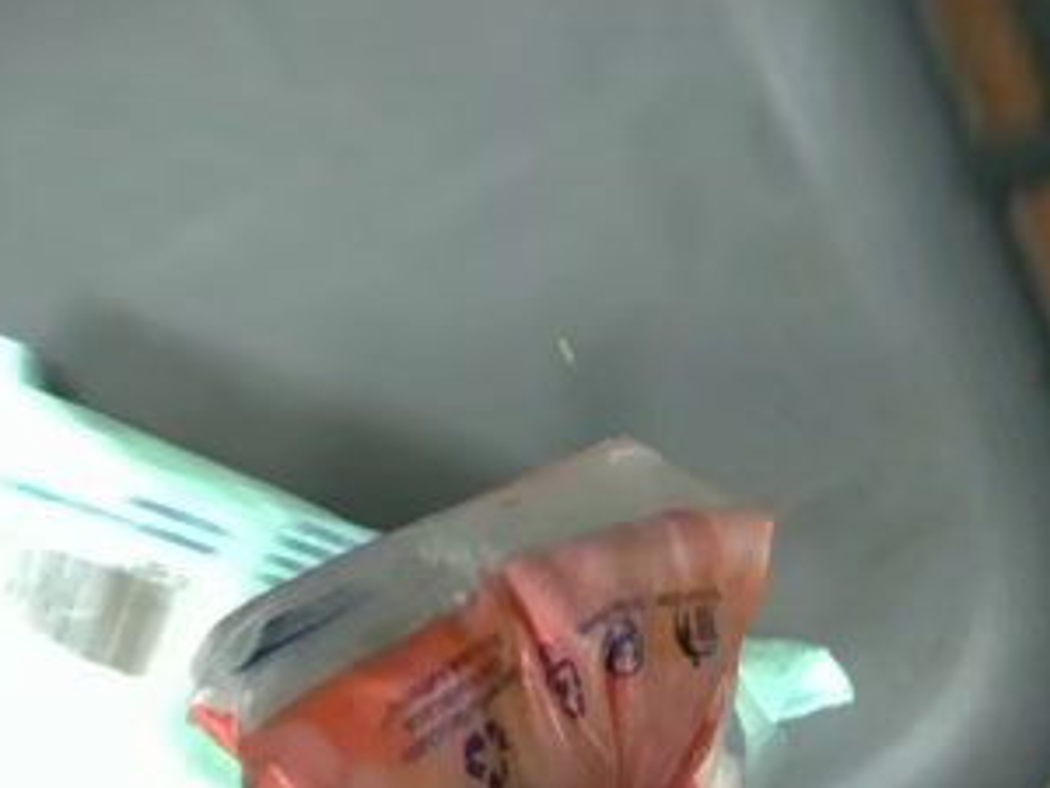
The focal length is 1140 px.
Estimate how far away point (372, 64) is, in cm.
15.9
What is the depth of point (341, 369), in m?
0.164
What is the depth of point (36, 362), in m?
0.155
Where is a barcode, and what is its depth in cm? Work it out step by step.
Location: (96, 604)
Opposite edges: (12, 572), (159, 627)
Size in pixels = √((159 - 12)² + (627 - 572)²) = 157 px
True size ≈ 2.1 cm
Depth = focal length · true size / size in pixels = 1140 · 2.1 / 157 = 15.2 cm
